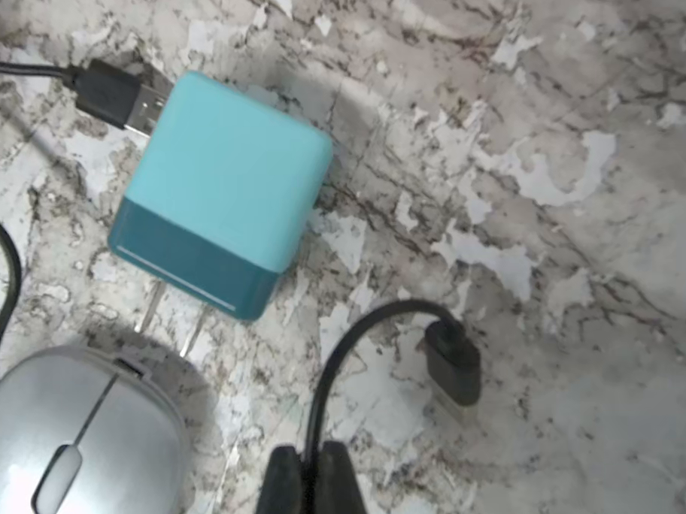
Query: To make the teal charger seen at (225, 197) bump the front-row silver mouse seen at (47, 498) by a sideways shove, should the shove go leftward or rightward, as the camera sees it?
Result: Leftward.
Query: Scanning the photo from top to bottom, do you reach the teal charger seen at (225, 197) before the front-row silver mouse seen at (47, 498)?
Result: Yes.
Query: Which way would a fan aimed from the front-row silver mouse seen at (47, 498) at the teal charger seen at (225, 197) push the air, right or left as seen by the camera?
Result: Right.
